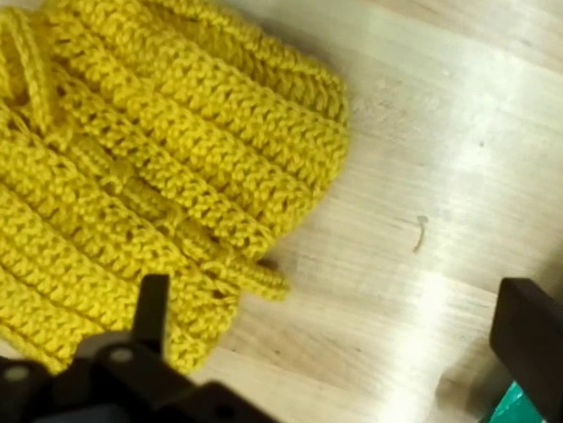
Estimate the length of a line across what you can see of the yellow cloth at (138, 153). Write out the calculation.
Physical span ≈ 17.8 cm
Edge pixels: (11, 343), (234, 13)
Span in pixels = √((234 - 11)² + (343 - 13)²) = 398 px
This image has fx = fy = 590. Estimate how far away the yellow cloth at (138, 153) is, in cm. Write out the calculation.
Distance = focal length × physical span / span in pixels = 590 × 17.8 / 398 = 26.4 cm
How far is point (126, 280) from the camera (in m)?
0.259
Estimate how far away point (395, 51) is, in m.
0.259
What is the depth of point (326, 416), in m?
0.328
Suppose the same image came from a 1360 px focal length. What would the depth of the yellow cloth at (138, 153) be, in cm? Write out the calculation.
Distance = focal length × physical span / span in pixels = 1360 × 17.8 / 398 = 60.8 cm
